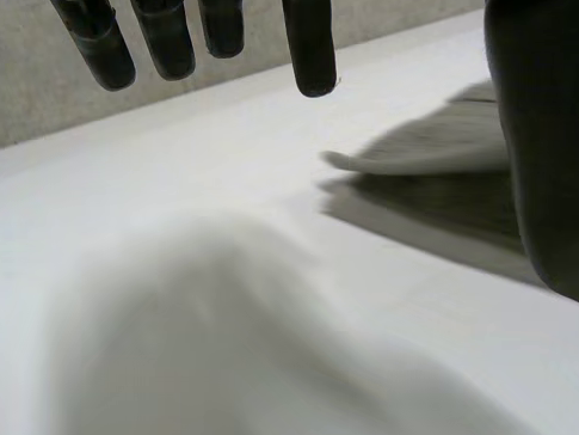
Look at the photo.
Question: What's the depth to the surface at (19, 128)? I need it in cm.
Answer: 56.9cm

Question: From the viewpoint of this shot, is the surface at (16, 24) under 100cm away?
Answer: Yes

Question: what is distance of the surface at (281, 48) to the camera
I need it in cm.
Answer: 70.0cm

